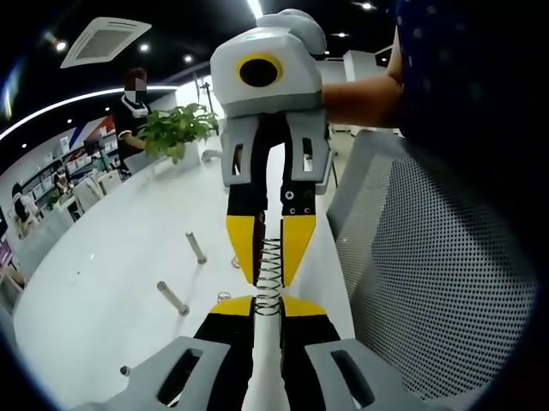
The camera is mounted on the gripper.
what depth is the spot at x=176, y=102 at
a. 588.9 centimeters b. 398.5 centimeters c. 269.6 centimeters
b
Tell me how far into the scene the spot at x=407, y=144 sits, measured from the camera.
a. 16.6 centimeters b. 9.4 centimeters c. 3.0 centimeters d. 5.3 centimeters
a
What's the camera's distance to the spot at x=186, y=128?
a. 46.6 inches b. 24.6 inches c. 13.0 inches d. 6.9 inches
b
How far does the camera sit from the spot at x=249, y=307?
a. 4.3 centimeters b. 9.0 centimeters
b
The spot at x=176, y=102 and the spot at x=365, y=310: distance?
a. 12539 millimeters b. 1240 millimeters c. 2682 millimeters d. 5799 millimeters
d
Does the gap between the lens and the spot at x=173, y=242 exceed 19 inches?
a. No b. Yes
a
